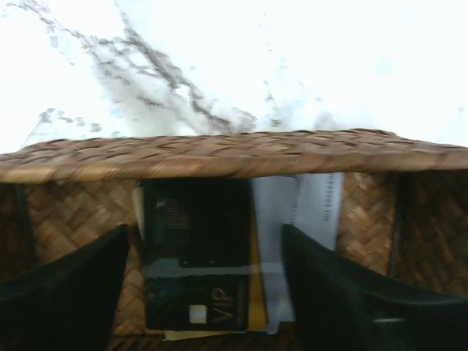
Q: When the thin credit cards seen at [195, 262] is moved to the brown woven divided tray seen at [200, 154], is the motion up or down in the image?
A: Up.
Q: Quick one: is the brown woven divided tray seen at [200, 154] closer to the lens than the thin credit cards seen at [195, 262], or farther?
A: Closer.
